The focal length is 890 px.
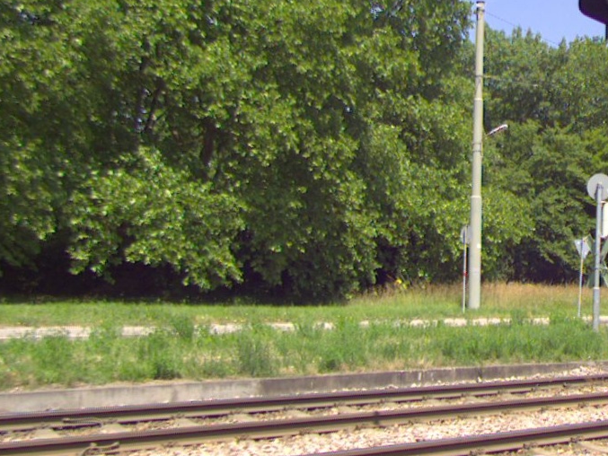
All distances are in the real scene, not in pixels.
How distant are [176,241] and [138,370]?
65.1 feet

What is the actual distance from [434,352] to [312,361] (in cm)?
207

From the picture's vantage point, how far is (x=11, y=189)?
90.9 feet

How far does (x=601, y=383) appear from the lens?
12450 millimetres

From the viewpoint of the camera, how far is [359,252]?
36970mm

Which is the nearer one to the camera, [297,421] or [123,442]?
[123,442]

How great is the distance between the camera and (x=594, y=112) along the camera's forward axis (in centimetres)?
6750

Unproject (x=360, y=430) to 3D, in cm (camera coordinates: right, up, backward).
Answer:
(55, -188, -860)

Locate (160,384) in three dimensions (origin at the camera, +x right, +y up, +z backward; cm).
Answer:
(-155, -169, -1042)

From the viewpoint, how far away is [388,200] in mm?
36963

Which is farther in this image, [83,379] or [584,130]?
[584,130]

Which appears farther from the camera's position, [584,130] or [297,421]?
[584,130]

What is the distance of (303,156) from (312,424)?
24252mm

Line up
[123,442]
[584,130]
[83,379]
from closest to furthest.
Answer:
[123,442] → [83,379] → [584,130]

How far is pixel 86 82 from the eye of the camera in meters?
33.6

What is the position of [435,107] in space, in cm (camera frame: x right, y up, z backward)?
(624, 552, -4221)

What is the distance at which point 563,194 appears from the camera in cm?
5633

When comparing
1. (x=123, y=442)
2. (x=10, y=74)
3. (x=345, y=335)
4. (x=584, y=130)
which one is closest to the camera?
(x=123, y=442)

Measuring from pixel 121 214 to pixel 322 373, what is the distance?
19405 mm

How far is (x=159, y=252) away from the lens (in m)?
29.4

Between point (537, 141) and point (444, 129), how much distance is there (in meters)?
18.7

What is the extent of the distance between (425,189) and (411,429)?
31.0 meters

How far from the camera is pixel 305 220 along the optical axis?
3536 cm
